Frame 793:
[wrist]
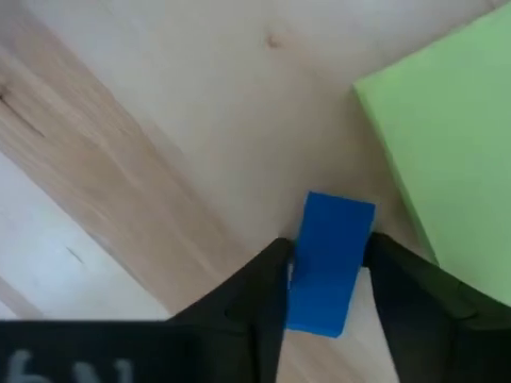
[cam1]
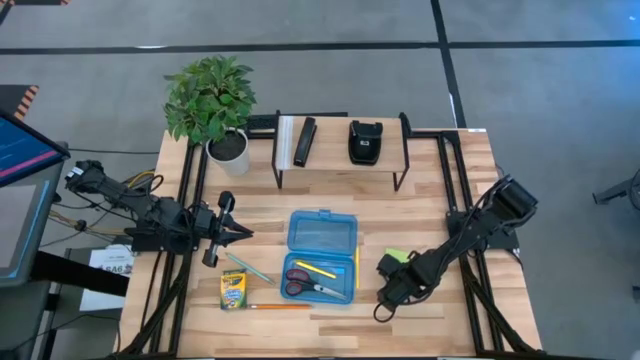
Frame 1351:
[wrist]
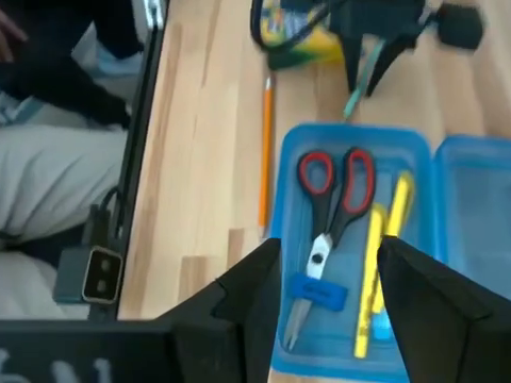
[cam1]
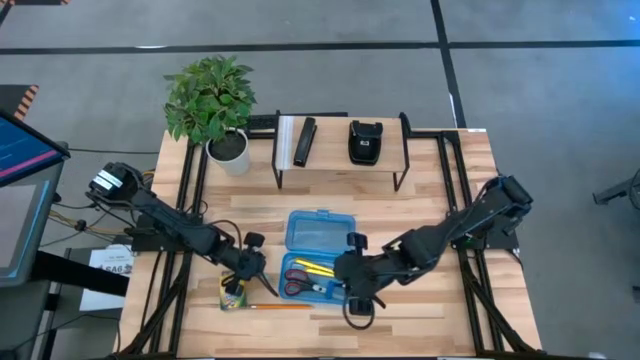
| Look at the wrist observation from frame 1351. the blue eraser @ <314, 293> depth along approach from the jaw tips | 16 cm. |
